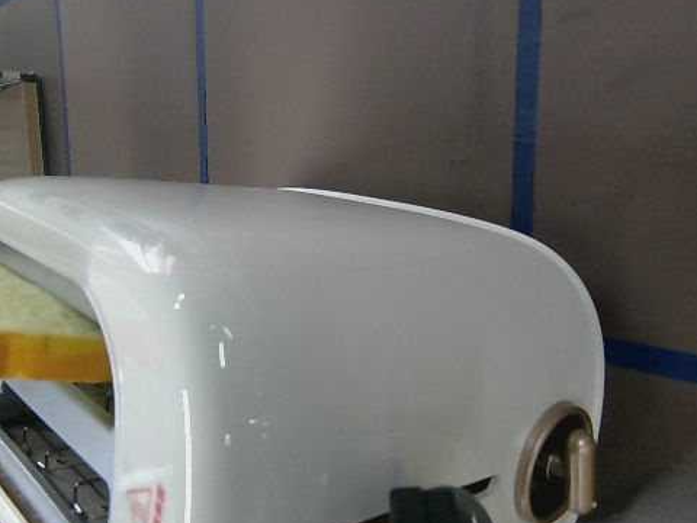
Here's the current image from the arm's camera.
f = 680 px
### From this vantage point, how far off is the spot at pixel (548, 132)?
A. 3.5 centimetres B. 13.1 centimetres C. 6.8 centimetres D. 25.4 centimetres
D. 25.4 centimetres

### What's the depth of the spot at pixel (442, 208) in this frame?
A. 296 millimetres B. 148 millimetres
A. 296 millimetres

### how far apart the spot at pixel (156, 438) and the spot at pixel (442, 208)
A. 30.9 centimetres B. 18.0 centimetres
B. 18.0 centimetres

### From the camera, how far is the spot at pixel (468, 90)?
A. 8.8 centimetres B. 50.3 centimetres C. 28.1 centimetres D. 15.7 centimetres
C. 28.1 centimetres

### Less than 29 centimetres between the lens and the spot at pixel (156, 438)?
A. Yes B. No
A. Yes

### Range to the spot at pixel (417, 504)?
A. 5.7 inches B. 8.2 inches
A. 5.7 inches

